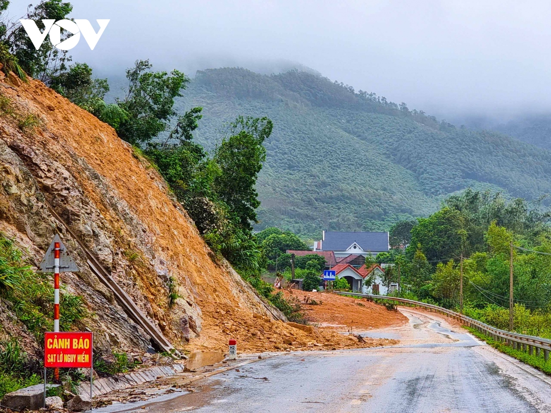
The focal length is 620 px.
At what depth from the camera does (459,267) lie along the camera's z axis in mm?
74938

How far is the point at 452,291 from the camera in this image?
2697 inches

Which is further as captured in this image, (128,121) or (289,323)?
(128,121)

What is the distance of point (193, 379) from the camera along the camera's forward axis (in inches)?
534

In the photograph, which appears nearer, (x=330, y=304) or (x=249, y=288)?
(x=249, y=288)

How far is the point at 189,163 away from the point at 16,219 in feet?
65.0

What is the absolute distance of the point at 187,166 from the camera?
34250mm

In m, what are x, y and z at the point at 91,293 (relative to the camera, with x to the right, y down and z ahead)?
(-4.36, 2.06, 14.77)

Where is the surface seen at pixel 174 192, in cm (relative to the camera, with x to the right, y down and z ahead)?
(-512, -69, 3152)

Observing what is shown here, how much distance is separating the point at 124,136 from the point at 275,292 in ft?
70.0

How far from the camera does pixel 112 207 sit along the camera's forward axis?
21.1 metres

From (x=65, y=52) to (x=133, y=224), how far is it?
13625 mm

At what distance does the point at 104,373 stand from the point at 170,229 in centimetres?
1445

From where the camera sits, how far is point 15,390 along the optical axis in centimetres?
956

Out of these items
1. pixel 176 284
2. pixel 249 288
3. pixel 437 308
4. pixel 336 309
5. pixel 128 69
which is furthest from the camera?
pixel 437 308

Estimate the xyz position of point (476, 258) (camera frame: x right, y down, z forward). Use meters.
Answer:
(24.50, 6.34, 75.81)

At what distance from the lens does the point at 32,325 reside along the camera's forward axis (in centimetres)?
1148

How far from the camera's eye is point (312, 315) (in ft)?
147

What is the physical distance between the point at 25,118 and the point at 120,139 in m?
9.06

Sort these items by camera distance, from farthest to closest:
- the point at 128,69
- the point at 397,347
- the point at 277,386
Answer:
the point at 128,69, the point at 397,347, the point at 277,386

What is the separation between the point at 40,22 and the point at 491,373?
76.2 feet

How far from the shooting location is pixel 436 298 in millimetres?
74625

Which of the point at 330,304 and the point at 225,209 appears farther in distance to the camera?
the point at 330,304
